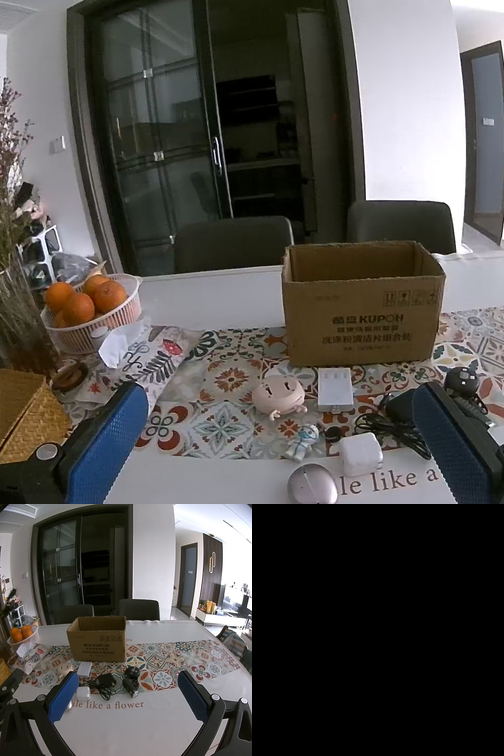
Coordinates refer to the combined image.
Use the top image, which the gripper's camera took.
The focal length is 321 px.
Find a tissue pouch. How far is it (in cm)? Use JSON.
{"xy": [143, 351], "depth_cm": 46.9}
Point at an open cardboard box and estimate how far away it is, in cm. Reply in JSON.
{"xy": [362, 301], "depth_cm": 43.0}
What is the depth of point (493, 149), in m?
2.777
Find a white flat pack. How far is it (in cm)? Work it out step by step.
Location: (335, 389)
Opposite edges: (317, 390), (353, 389)
Size in the image = √((353 − 317)² + (390 − 389)²) = 36 px
True size ≈ 5.1 cm
Distance = focal length × true size ÷ size in the image = 321 × 5.1 ÷ 36 = 45.5 cm
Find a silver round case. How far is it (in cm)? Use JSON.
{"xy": [313, 481], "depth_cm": 29.5}
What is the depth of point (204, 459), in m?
0.360
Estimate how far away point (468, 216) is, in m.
3.447
